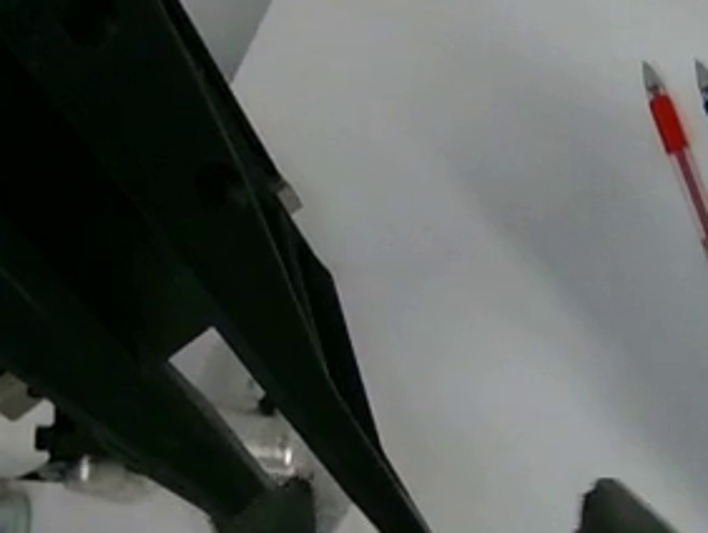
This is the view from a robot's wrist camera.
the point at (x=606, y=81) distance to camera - 49.6 centimetres.
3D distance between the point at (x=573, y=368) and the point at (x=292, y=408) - 32.1 centimetres.
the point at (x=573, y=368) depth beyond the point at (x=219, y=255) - 30.4 centimetres.
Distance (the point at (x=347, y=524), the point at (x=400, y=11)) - 32.5 centimetres.
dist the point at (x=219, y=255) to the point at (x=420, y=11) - 49.4 centimetres.
